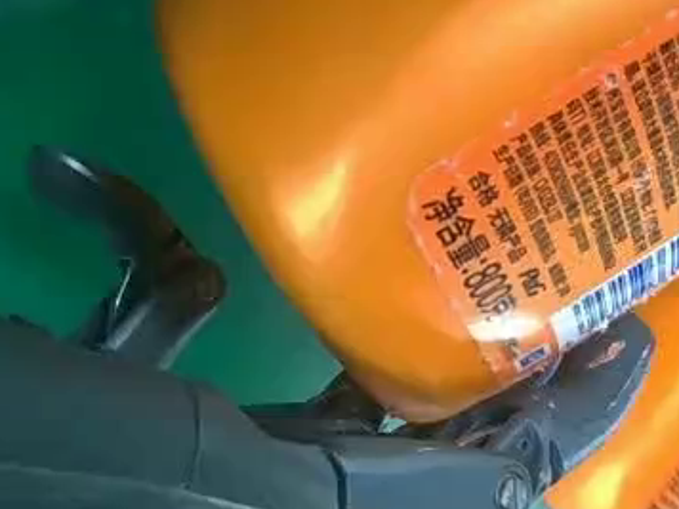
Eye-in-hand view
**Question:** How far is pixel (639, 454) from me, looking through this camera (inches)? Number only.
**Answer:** 9.6

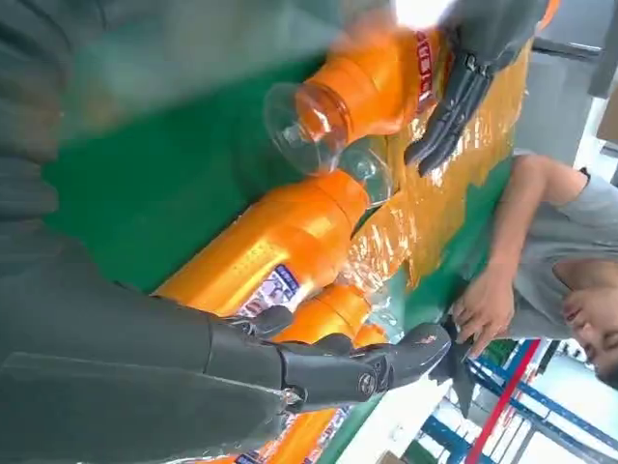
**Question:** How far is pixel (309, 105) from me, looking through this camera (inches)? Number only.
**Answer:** 9.6

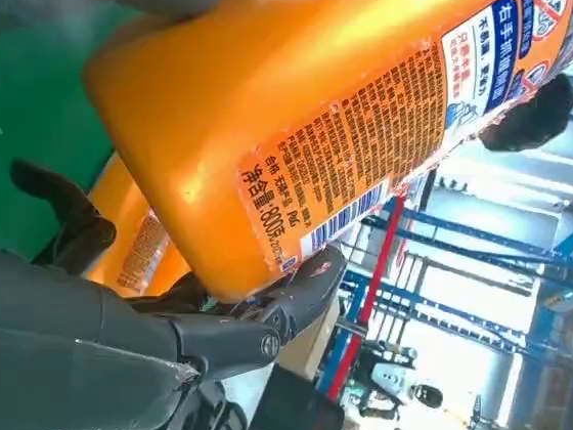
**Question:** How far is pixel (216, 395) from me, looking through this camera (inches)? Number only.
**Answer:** 28.1

